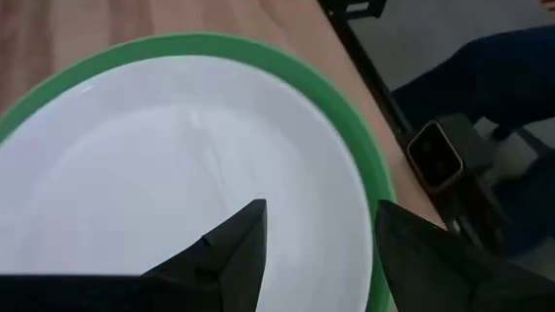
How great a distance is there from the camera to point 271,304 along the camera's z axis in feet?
0.64

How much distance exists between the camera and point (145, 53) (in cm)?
26.6

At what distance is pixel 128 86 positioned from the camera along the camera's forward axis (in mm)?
262

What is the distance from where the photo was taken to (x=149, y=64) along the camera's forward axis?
0.26m

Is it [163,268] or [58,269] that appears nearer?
[163,268]

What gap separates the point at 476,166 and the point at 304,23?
0.23 meters

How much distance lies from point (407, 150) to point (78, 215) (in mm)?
255

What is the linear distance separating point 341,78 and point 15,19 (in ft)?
1.12

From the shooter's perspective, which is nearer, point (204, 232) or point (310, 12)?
point (204, 232)

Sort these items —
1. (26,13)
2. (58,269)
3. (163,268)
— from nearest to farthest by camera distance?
(163,268) < (58,269) < (26,13)

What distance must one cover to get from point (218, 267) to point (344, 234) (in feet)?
0.51

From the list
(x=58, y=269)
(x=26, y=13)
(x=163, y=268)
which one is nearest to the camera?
(x=163, y=268)

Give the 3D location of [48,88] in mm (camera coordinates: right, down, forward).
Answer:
(-173, -51, 240)

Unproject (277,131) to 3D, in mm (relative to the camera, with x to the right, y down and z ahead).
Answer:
(0, -19, 250)

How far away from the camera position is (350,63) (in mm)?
314

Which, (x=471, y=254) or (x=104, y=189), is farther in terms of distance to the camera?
(x=104, y=189)

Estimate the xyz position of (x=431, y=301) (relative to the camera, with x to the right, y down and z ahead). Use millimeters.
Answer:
(34, 32, 68)

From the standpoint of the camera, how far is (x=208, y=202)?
9.27 inches

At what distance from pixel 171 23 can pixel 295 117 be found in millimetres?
190

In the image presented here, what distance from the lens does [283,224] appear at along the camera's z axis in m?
0.22

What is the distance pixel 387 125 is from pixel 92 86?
0.804ft

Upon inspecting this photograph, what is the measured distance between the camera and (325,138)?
0.23m

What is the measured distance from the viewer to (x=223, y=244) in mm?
72
